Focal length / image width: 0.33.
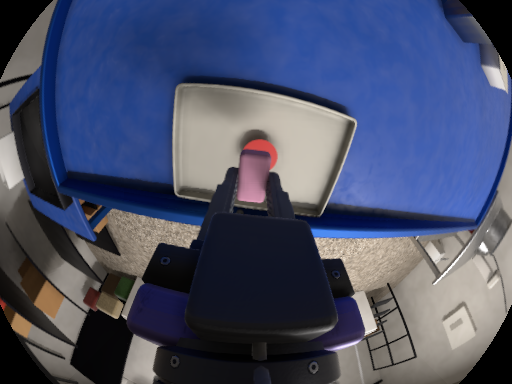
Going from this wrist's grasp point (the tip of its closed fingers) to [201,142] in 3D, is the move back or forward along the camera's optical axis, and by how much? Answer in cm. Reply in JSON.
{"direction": "forward", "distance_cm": 6.7}

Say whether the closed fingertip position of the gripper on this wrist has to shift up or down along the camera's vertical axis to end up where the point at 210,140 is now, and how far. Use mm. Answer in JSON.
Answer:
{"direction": "up", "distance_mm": 61}

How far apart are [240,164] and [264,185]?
0.096ft

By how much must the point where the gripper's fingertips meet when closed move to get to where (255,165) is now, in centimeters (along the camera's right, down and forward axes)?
(0.3, -0.8, -2.5)

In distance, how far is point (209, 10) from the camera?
0.430ft

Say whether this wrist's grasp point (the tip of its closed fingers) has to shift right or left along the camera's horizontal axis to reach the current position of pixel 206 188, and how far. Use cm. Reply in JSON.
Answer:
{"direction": "left", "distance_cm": 8.0}

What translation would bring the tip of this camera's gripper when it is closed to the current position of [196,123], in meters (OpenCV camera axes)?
(-0.083, -0.084, 0.052)

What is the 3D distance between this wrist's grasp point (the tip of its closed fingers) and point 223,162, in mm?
101

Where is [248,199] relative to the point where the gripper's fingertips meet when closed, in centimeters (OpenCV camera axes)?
(-0.4, 2.2, -0.7)

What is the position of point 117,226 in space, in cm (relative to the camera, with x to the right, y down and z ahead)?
(-163.2, 40.7, 148.6)

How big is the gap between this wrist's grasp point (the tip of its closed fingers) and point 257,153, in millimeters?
32

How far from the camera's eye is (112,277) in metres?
1.96

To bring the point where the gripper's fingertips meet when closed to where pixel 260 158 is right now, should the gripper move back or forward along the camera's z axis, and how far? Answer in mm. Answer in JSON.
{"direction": "back", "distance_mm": 28}

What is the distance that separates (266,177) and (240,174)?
23mm

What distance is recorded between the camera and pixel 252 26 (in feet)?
0.49

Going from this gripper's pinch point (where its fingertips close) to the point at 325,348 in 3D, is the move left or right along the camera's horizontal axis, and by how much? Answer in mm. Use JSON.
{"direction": "right", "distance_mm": 25}

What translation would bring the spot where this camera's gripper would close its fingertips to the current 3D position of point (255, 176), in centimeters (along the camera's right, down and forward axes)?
(0.3, 0.1, -1.9)

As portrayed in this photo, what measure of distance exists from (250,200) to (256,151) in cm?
4.7

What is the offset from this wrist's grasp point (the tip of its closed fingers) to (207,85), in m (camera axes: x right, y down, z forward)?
(-0.058, -0.120, 0.010)

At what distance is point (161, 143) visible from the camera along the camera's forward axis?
23.8cm
